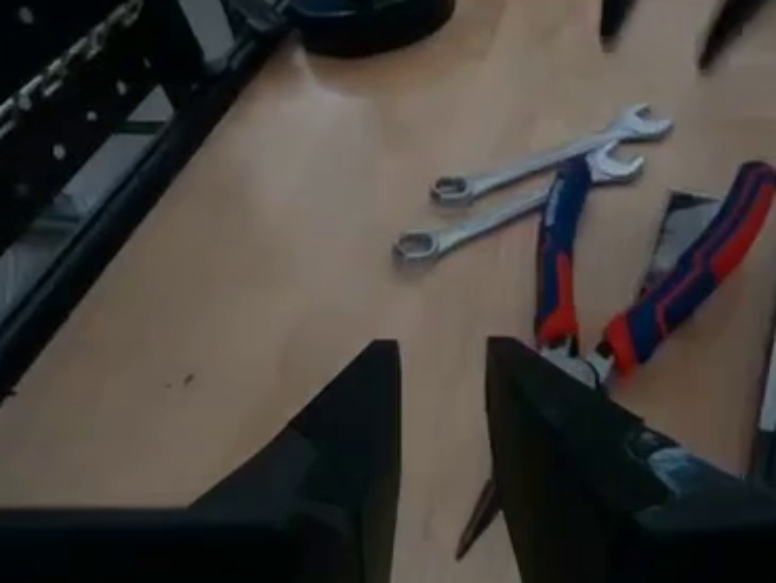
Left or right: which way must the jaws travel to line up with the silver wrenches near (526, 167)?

right

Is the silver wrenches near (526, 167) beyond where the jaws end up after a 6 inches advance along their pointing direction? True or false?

true

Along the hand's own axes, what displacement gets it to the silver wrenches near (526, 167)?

2.8 inches right, 1.1 inches down, 10.5 inches forward

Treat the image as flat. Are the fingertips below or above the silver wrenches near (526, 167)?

below

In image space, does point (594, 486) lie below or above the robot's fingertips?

below

